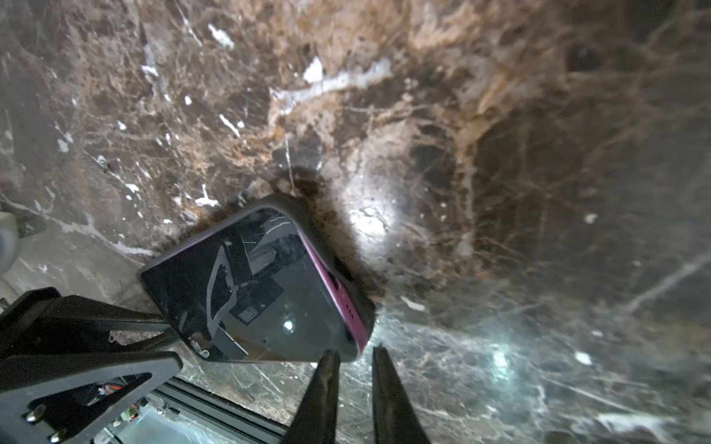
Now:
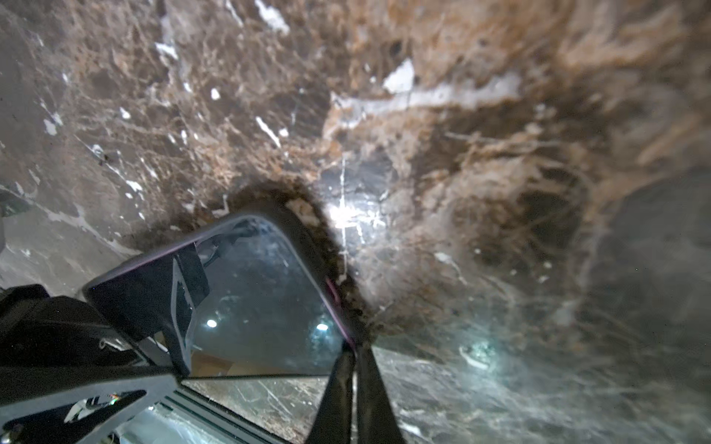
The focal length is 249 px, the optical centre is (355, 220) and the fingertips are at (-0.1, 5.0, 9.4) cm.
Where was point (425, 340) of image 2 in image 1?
[373, 291]
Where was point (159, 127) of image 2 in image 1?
[148, 133]
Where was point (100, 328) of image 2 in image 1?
[108, 321]
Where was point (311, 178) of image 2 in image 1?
[265, 159]
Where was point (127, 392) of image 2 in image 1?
[135, 374]
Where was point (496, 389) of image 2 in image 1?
[435, 327]
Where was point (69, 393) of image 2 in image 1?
[83, 376]
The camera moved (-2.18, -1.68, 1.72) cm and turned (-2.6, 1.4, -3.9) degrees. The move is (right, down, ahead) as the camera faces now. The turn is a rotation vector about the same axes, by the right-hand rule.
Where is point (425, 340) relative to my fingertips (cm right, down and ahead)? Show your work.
In image 1: (373, 291)
Lens distortion: small
Without the rotation = (373, 291) rotated by (2.6, -1.4, 3.9) degrees = (362, 280)
Parallax in x = 362 - 425 = -63 px
Pixels from centre = 362 - 355 = 7 px
Depth = (focal length * move right - pixels from centre * move ahead) / parallax = (249 * (-2.18) - 7 * 1.72) / (-63) = (-542.82 - 12.04) / (-63) = -554.86 / (-63) = 8.8 cm
Right of the camera ≈ 2.5 cm
Down from the camera ≈ 4.0 cm
From the fingertips = (right, down, depth) - fingertips = (2.5, 4.0, 8.8) - (-0.1, 5.0, 9.4) = (2.6, -1.0, -0.6) cm
Between the fingers? maybe
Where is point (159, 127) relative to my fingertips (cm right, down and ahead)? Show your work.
In image 1: (148, 133)
Lens distortion: small
Without the rotation = (148, 133) rotated by (2.6, -1.4, 3.9) degrees = (141, 103)
Parallax in y = 103 - 127 = -24 px
Pixels from centre = 103 - 220 = -117 px
Depth = (focal length * move down - pixels from centre * move ahead) / parallax = (249 * (-1.68) - (-117) * 1.72) / (-24) = (-418.32 - (-201.24)) / (-24) = -217.08 / (-24) = 9.0 cm
Right of the camera ≈ -7.2 cm
Down from the camera ≈ -3.2 cm
From the fingertips = (right, down, depth) - fingertips = (-7.2, -3.2, 9.0) - (-0.1, 5.0, 9.4) = (-7.1, -8.2, -0.4) cm
Between the fingers? no
